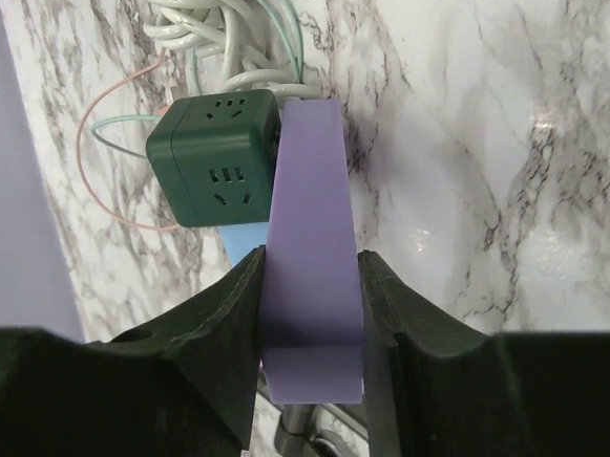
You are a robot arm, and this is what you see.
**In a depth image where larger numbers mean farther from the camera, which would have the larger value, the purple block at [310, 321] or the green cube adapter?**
the green cube adapter

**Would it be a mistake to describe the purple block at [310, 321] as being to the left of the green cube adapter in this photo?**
yes

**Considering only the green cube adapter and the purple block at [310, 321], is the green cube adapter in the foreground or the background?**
the background

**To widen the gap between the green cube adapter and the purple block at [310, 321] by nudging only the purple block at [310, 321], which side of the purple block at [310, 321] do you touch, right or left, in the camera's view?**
left

